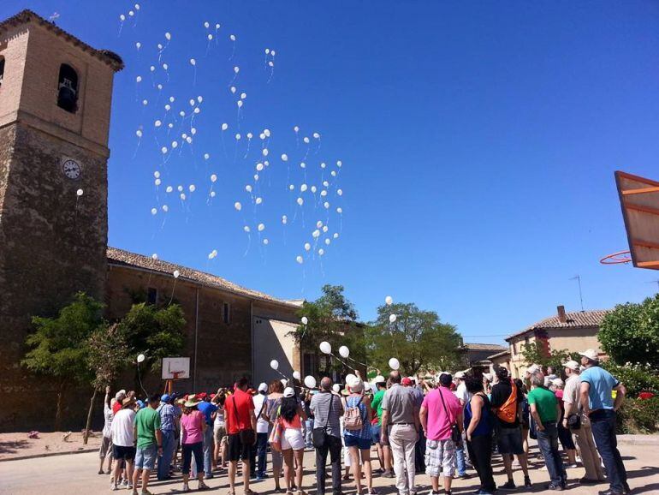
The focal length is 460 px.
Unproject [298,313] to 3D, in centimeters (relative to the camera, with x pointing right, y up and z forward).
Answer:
(-212, -445, 3150)

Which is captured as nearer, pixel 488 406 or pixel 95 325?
pixel 488 406

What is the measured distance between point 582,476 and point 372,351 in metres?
30.9

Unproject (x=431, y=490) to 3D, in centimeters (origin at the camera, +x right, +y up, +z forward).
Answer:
(149, -352, 674)

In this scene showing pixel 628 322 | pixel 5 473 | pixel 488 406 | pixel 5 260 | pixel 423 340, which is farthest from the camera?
pixel 423 340

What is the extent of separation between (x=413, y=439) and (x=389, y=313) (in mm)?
33282

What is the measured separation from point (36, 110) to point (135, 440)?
19350 millimetres

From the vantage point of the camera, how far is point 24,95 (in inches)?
812

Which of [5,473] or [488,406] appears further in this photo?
[5,473]

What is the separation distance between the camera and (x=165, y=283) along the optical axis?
87.0ft

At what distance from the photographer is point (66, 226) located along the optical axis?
850 inches

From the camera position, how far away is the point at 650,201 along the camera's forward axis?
22.8ft

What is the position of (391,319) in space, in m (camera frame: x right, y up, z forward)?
(2.42, -2.78, 18.06)

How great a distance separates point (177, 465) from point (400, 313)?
29.9m

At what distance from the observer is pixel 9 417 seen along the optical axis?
17750mm

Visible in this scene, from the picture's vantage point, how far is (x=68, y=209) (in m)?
21.9

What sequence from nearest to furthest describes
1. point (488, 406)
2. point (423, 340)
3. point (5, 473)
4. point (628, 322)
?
point (488, 406) → point (5, 473) → point (628, 322) → point (423, 340)

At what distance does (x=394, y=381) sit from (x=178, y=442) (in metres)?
6.68

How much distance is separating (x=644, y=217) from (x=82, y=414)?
21367mm

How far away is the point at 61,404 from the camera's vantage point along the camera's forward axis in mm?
19109

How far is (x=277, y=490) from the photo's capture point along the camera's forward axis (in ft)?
25.1

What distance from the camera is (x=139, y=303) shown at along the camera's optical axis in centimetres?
2228

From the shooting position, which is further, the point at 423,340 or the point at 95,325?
the point at 423,340
